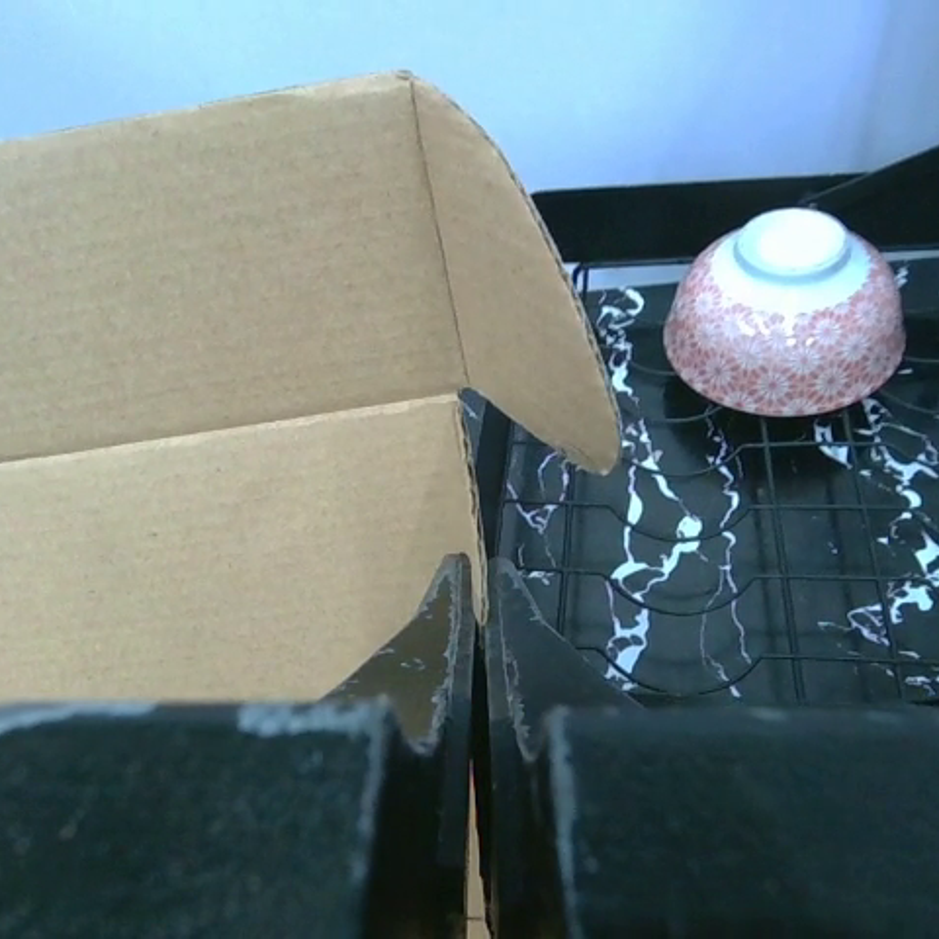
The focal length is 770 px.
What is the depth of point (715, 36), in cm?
37.9
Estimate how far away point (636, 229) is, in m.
0.425
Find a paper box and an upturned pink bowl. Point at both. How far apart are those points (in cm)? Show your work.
Paper box: at (147, 372), depth ≈ 14.6 cm
Upturned pink bowl: at (785, 313), depth ≈ 34.3 cm
Offset in the image plane ≈ 20.6 cm
Depth offset = 34.3 - 14.6 = 19.7 cm
Total distance = √(offset in the image plane² + depth offset²) = √(20.6² + 19.7²) = 28.5 cm
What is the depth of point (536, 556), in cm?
36.8
